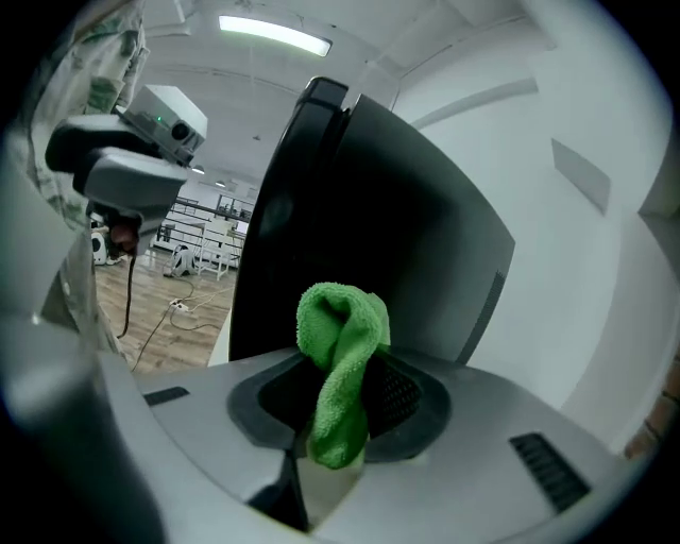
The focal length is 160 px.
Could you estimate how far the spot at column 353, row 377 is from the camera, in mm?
Roughly 72 mm from the viewpoint.
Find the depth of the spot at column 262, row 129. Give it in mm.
The camera is 2748 mm from the spot at column 262, row 129.
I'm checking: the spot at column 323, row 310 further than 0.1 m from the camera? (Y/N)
N
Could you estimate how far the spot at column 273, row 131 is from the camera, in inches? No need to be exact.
Roughly 113 in from the viewpoint.
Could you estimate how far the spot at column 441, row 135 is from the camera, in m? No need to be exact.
I'd estimate 0.69 m.
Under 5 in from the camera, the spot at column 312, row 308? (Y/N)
Y
